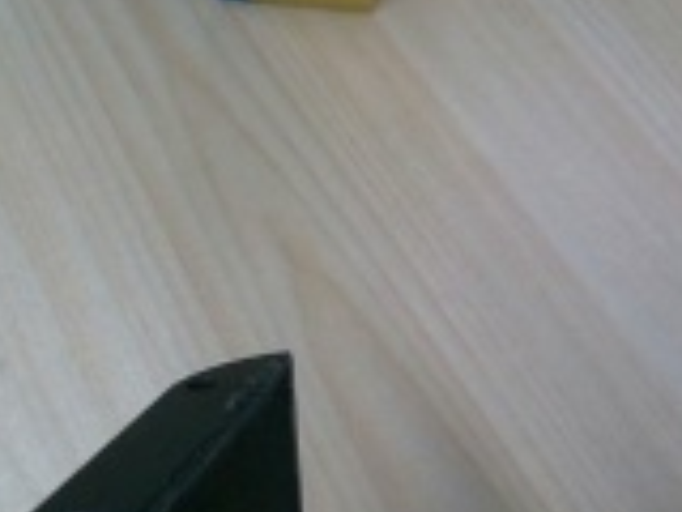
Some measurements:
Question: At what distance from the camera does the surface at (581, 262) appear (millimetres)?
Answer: 159

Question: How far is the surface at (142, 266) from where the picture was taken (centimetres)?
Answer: 18

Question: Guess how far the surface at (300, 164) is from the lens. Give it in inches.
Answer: 7

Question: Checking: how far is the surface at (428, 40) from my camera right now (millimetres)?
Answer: 189

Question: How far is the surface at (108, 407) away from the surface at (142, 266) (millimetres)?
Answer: 26

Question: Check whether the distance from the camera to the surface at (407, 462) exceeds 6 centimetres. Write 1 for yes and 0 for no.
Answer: 1

